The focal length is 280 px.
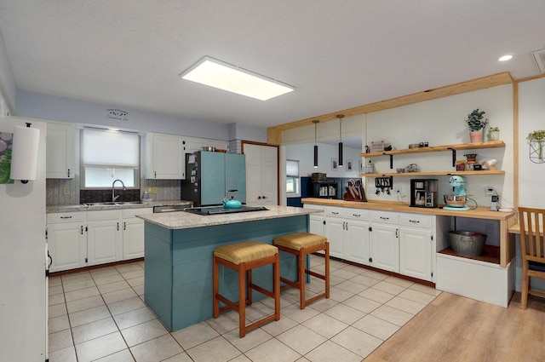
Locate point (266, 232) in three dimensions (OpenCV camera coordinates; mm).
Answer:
(-63, 584, 3172)

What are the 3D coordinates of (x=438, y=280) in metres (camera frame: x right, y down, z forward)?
(2.01, 1.20, 3.36)

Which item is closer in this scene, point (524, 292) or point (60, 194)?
point (524, 292)

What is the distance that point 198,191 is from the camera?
4.92 metres

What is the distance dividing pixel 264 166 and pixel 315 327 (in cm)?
395

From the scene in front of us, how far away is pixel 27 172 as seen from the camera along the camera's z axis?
154 centimetres

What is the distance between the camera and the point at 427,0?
1.88m

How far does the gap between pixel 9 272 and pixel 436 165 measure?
180 inches

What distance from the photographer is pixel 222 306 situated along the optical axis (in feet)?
9.20

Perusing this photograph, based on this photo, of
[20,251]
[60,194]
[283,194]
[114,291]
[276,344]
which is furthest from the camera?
[283,194]

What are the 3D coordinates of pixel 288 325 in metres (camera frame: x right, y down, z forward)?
(0.14, 1.32, 2.54)

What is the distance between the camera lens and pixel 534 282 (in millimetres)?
3158

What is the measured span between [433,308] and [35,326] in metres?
3.33

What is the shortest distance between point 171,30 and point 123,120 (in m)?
2.86

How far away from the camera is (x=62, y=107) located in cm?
402

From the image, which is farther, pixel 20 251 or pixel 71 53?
pixel 71 53

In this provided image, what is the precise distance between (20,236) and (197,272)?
136cm

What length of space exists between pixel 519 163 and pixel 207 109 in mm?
4352

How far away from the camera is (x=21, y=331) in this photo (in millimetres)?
1581

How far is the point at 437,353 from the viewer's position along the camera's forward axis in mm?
2143

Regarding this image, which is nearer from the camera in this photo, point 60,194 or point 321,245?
point 321,245

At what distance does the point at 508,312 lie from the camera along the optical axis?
2779 mm

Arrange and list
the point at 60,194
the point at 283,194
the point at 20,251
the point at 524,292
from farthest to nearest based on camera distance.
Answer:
the point at 283,194 > the point at 60,194 > the point at 524,292 > the point at 20,251
